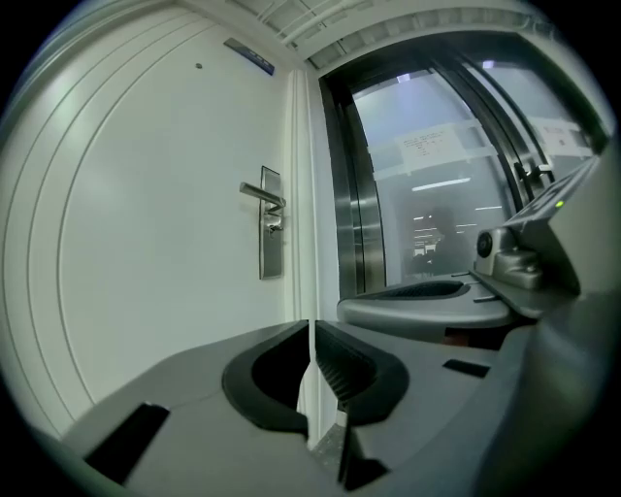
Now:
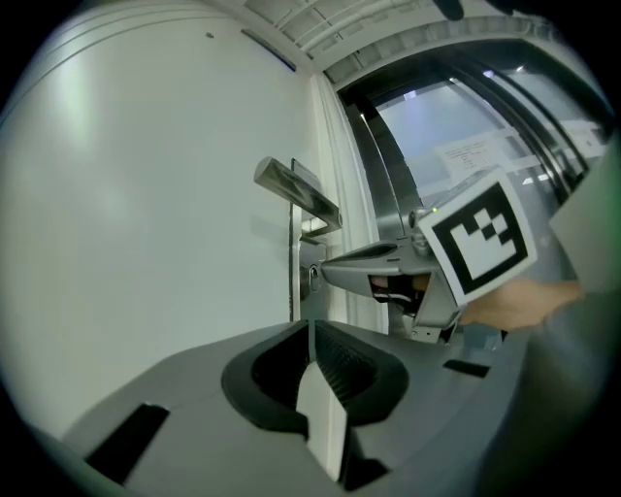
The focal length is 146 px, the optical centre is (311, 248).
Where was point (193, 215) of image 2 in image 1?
[217, 202]
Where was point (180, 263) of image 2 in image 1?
[214, 220]
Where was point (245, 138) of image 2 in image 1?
[234, 159]
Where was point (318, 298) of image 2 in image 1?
[274, 241]
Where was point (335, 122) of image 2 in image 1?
[300, 124]
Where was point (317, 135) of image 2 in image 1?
[284, 139]
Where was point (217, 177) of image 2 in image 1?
[224, 184]
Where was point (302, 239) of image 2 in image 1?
[265, 211]
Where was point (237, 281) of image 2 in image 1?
[235, 228]
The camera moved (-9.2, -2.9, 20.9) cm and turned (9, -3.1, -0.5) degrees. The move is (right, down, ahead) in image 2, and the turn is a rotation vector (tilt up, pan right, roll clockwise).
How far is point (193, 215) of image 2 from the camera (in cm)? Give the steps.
Match in image 1: (217, 202)
Lens distortion: too large to triangulate
Depth by eye ≈ 11.0 cm
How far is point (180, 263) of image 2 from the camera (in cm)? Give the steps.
Match in image 1: (214, 220)
Lens distortion: too large to triangulate
Depth by eye ≈ 9.6 cm
